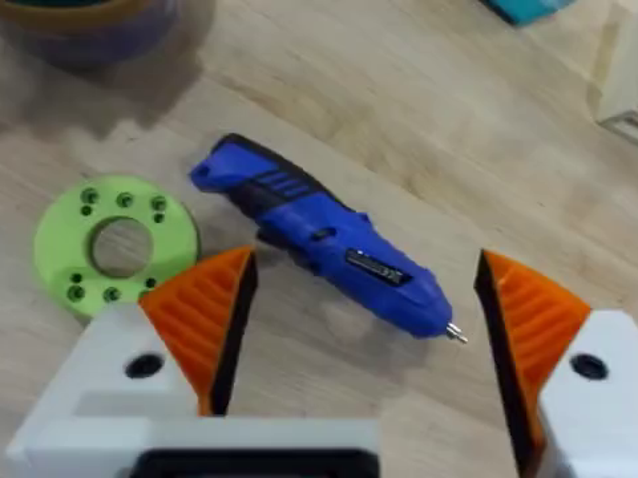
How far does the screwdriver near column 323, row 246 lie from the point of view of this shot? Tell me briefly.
Roughly 0.313m from the viewpoint.
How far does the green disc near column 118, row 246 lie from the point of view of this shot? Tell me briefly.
Roughly 0.327m from the viewpoint.
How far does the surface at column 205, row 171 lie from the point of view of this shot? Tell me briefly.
Roughly 0.311m from the viewpoint.
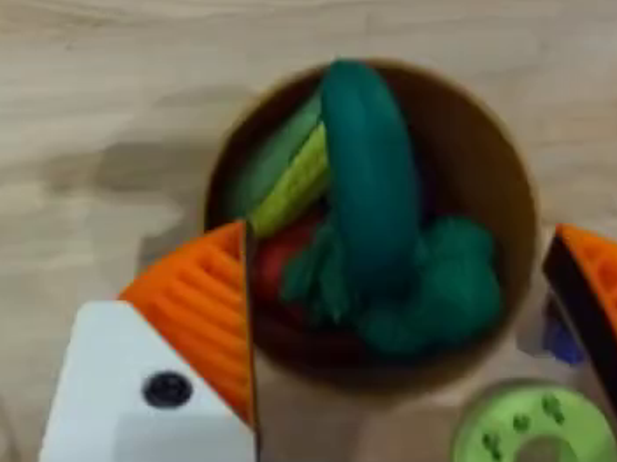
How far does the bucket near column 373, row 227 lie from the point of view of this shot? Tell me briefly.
Roughly 0.233m from the viewpoint.
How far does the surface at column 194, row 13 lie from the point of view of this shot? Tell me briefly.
Roughly 0.346m from the viewpoint.
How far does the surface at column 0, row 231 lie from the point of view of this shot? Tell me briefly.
Roughly 0.316m from the viewpoint.
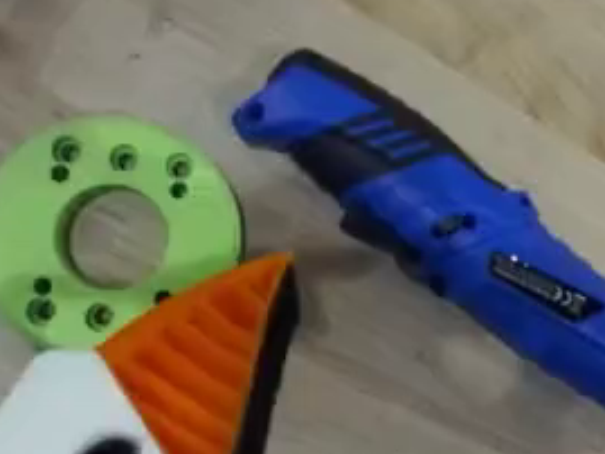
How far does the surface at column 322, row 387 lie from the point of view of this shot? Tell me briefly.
Roughly 0.342m from the viewpoint.
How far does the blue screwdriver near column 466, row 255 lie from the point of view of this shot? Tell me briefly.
Roughly 0.304m from the viewpoint.
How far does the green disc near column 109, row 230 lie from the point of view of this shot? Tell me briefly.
Roughly 0.339m from the viewpoint.
